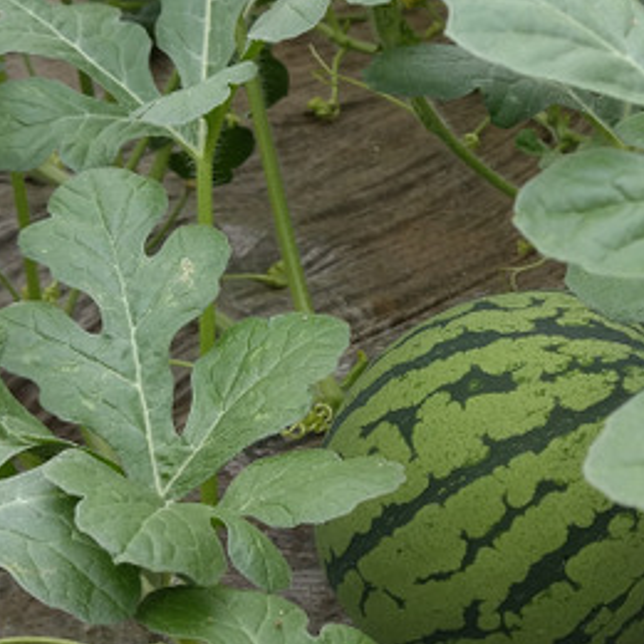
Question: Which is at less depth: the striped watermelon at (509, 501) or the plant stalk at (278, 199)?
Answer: striped watermelon

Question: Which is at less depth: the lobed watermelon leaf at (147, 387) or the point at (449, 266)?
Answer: lobed watermelon leaf at (147, 387)

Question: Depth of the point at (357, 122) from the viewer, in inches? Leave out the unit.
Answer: 64

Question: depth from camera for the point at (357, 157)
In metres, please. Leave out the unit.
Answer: 1.60

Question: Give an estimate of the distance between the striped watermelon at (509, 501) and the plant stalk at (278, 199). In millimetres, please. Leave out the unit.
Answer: 298

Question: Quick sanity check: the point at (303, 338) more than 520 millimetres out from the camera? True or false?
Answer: True

